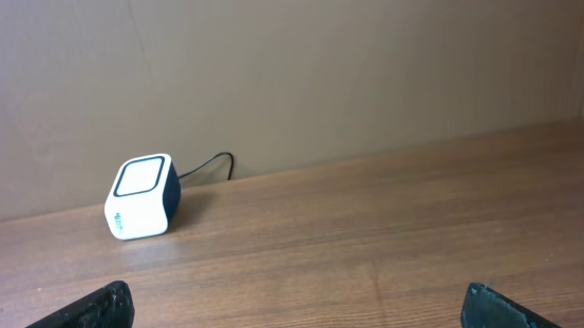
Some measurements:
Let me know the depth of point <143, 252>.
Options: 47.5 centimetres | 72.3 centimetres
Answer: 47.5 centimetres
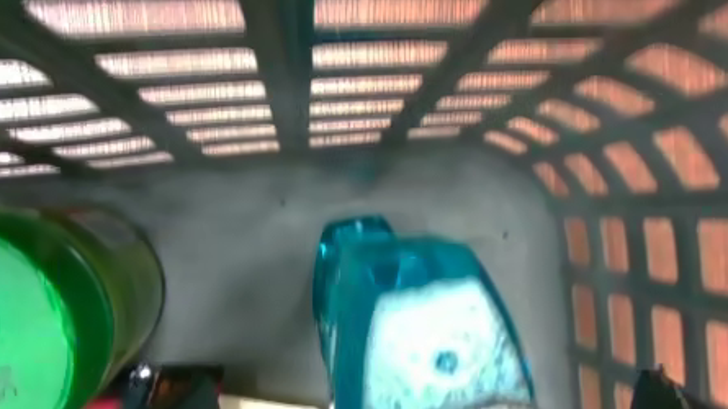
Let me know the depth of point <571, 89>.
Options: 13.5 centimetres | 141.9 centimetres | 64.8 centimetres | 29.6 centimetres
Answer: 13.5 centimetres
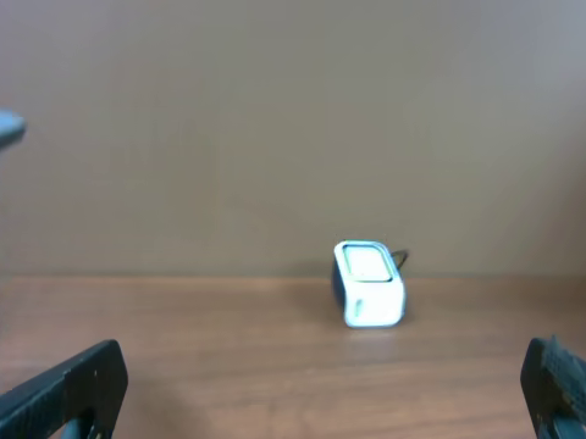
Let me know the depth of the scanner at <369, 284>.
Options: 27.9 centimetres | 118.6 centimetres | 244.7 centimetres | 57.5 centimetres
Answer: 57.5 centimetres
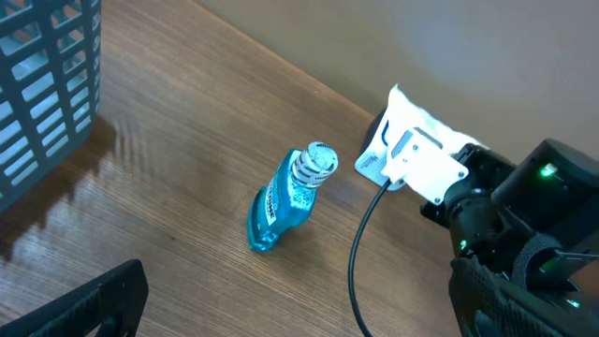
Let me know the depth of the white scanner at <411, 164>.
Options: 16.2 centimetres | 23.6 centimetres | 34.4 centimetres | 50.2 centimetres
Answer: 34.4 centimetres
